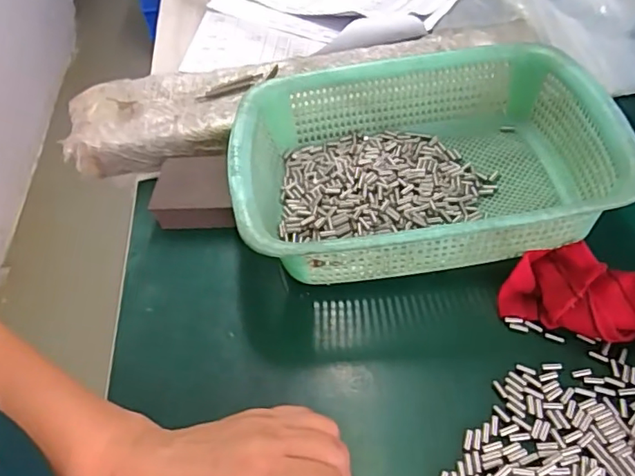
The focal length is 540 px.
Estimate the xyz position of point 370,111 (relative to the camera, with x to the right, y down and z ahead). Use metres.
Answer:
(0.052, -0.121, 0.524)

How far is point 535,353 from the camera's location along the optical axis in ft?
1.22

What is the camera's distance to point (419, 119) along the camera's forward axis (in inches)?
21.03

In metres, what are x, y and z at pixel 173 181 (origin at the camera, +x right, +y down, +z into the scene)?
(-0.128, -0.050, 0.495)

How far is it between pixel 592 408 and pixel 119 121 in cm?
46.2

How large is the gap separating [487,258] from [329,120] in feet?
0.69

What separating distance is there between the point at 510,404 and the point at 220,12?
0.62 meters

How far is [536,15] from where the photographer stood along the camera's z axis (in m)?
0.70

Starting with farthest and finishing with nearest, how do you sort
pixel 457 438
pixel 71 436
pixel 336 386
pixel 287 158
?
pixel 287 158 > pixel 336 386 > pixel 457 438 > pixel 71 436

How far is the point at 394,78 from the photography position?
0.50m

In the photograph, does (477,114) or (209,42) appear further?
(209,42)

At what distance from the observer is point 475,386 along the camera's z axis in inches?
14.15

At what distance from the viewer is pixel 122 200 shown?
71.86 inches

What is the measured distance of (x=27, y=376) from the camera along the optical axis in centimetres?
32.0

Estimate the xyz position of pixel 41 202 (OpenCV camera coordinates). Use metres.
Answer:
(-0.877, -0.112, 1.796)

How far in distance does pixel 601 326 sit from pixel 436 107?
0.860 feet

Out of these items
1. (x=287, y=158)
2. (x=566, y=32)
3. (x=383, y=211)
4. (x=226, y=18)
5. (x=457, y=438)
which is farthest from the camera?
(x=226, y=18)

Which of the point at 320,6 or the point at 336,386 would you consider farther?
the point at 320,6

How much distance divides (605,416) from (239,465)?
0.23 metres

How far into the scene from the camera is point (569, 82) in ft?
1.51

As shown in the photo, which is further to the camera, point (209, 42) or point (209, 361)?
point (209, 42)

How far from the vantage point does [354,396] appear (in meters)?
0.37
